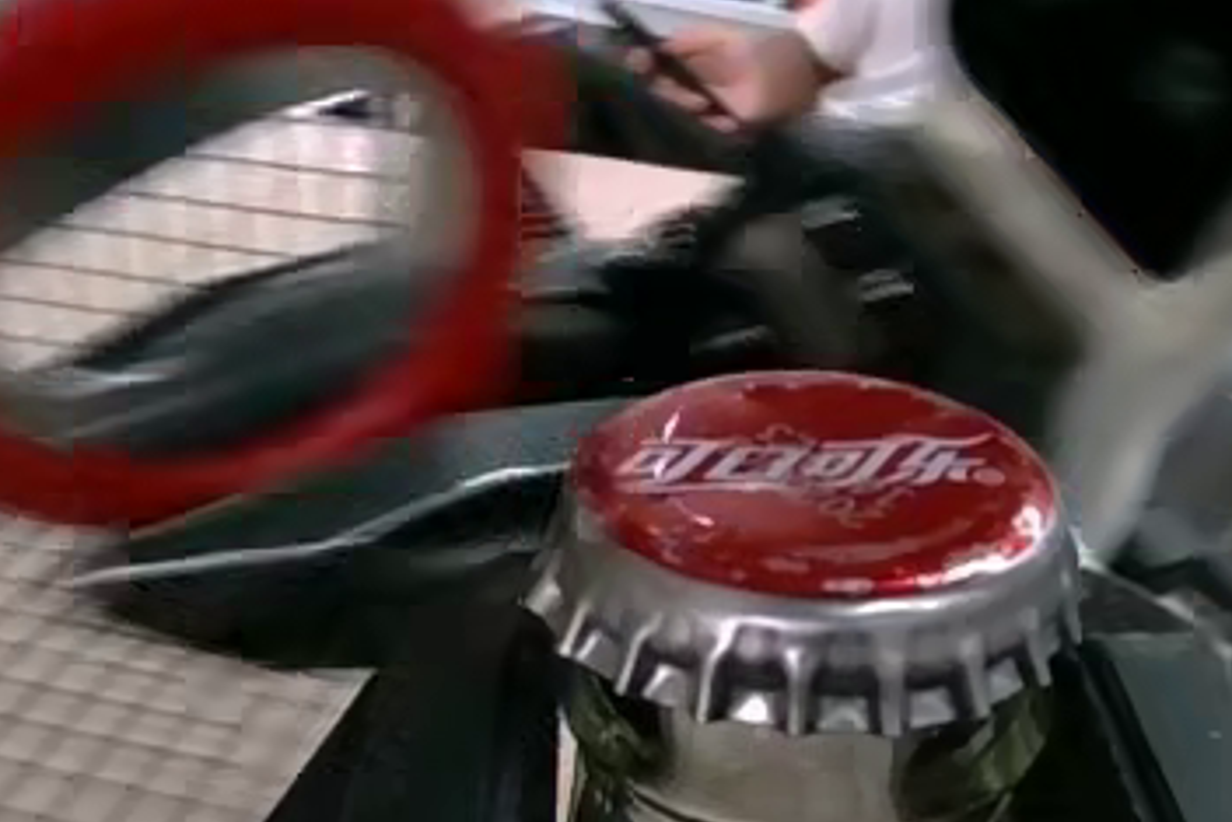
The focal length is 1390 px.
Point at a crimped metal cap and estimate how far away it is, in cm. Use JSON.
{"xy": [785, 547], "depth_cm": 7.3}
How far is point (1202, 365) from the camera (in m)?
0.146
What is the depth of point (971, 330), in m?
0.149
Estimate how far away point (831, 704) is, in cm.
6.9
